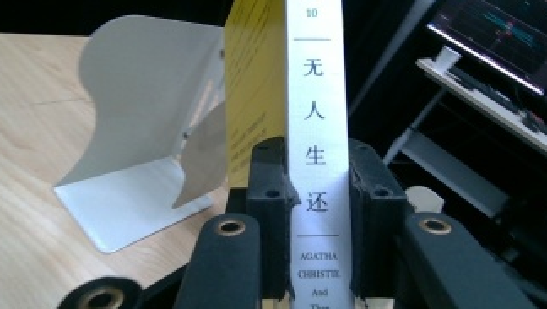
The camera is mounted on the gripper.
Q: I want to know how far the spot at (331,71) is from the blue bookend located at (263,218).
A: I'd need a view that shows the blue bookend, and this one doesn't.
Q: Does the gap between the lens and the silver bookend located at (140,140) exceed 10 inches? True or false?
A: True
Q: What depth does the camera see the spot at (117,227) at?
A: 13.1 inches
Q: Which is at a greater distance from the camera, the spot at (88,279) or the spot at (473,218)?
A: The spot at (473,218)
